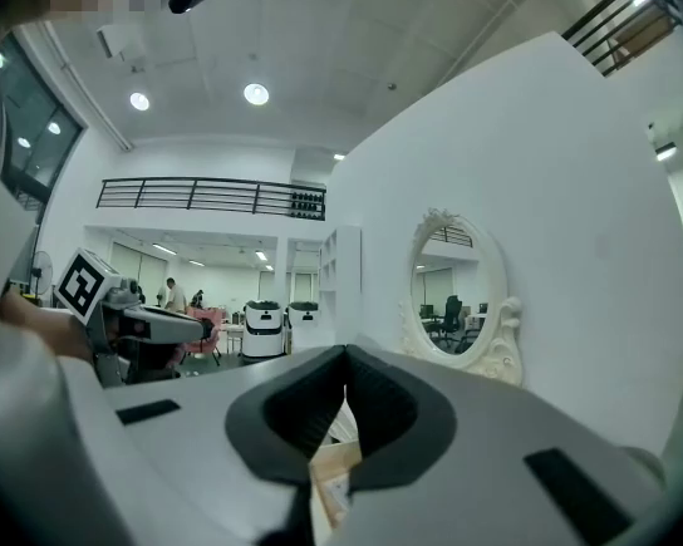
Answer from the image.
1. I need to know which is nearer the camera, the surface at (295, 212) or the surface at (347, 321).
surface at (347, 321)
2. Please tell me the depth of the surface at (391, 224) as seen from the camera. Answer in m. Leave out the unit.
1.28
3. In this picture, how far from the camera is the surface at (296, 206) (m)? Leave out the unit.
3.86
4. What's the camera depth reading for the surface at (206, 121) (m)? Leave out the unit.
3.12
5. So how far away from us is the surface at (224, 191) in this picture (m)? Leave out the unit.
3.42
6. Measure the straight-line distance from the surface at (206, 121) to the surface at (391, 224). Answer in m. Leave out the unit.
5.19
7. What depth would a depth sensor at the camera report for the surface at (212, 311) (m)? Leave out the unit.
3.04
